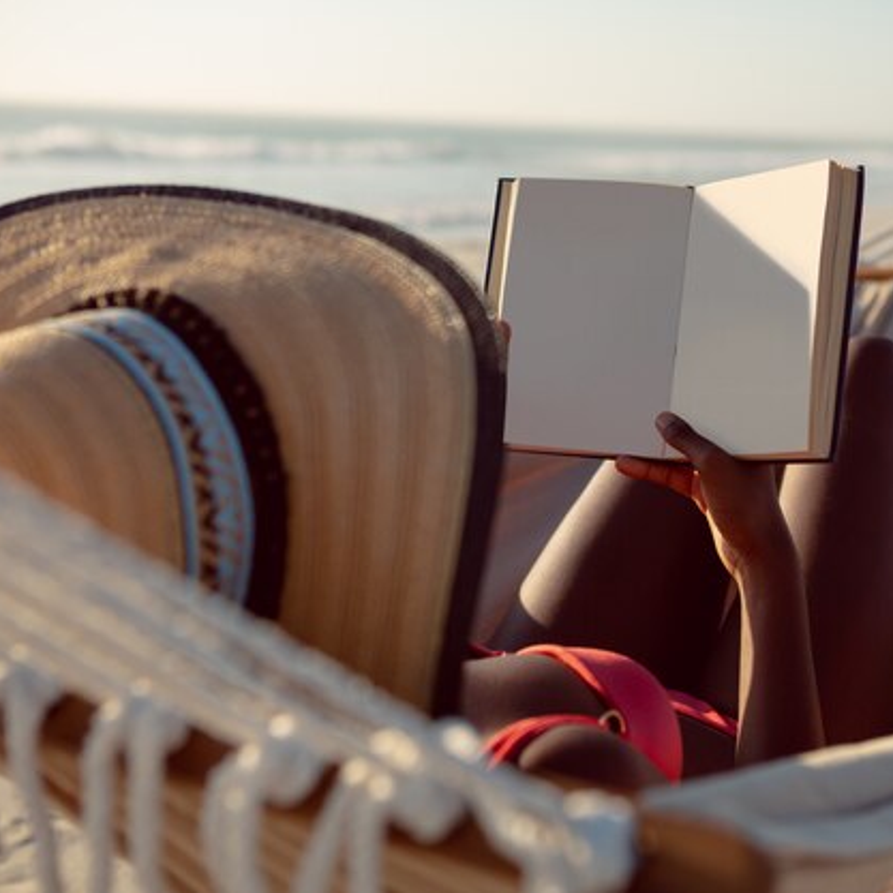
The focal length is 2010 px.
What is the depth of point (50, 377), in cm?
106.1
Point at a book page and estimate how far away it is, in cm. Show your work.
Pixel: (752, 309)
Edges: (737, 452), (765, 174)
Span in pixels = √((765 − 737)² + (452 − 174)²) = 279 px
Actual span ≈ 19.8 cm
Depth = focal length × actual span / span in pixels = 2010 × 19.8 / 279 = 142.6 cm
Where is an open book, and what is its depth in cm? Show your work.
Pixel: (675, 311)
Edges: (500, 315), (851, 290)
Span in pixels = √((851 − 500)² + (315 − 290)²) = 352 px
Actual span ≈ 26.3 cm
Depth = focal length × actual span / span in pixels = 2010 × 26.3 / 352 = 150.2 cm
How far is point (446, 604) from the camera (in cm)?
109.9
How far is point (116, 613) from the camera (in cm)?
99.6
